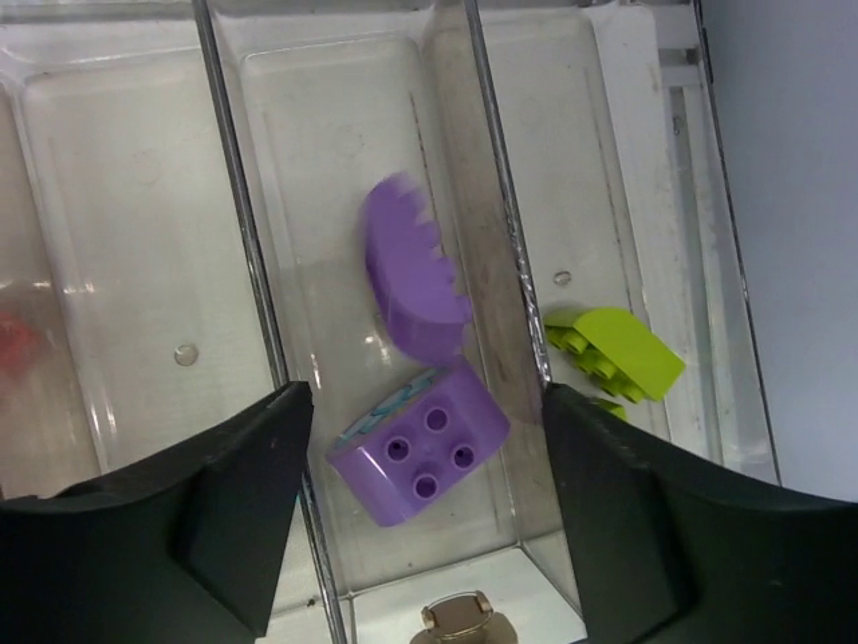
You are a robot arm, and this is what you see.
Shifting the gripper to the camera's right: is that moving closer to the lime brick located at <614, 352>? yes
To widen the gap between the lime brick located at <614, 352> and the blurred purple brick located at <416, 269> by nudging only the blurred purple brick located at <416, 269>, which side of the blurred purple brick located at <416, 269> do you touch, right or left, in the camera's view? right
